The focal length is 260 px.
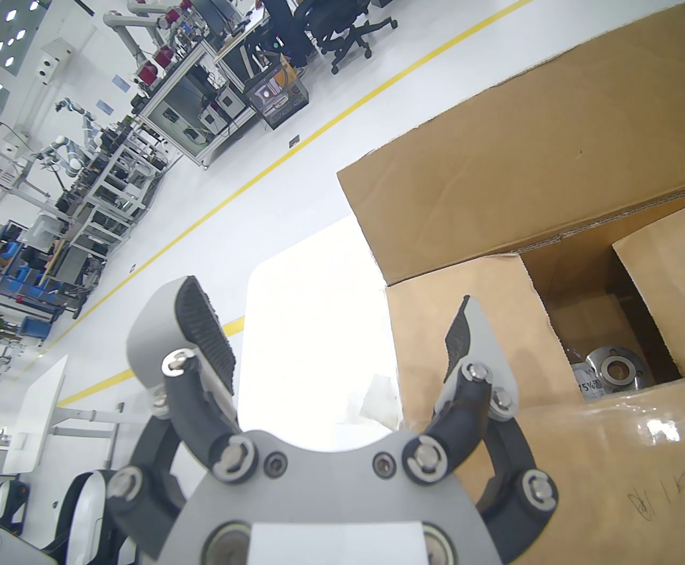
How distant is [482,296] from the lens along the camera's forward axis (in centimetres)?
20.6

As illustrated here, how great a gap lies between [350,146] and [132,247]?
352.9 cm

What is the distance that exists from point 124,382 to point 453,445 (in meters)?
2.840

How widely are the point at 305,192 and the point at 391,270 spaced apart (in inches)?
65.63

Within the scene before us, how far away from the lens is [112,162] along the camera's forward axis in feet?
11.930

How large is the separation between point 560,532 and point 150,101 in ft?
12.321

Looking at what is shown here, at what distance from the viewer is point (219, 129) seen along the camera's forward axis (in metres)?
2.788

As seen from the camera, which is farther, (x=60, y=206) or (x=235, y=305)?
(x=60, y=206)

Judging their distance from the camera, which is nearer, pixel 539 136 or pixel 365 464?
pixel 365 464

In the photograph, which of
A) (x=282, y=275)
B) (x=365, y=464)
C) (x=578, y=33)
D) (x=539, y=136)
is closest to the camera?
(x=365, y=464)

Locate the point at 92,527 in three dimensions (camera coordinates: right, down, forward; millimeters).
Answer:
(-1237, 1243, 1127)

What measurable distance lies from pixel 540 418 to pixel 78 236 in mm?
5457

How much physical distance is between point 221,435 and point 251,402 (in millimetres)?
506

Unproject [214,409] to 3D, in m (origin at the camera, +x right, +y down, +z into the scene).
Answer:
(-0.035, 0.036, 0.072)

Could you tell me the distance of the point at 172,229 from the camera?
9.608 ft

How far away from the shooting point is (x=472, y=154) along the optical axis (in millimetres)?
211

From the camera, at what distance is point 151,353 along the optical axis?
0.289 ft

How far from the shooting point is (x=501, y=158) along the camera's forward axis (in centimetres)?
20.6

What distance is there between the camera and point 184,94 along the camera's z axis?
8.870 feet

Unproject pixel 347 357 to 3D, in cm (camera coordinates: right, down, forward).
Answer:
(2.3, 12.3, 43.6)

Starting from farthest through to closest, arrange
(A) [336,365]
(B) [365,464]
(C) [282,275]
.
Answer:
(C) [282,275] > (A) [336,365] > (B) [365,464]

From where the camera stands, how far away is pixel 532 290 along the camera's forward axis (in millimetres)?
187

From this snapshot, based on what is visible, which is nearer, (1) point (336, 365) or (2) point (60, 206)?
(1) point (336, 365)
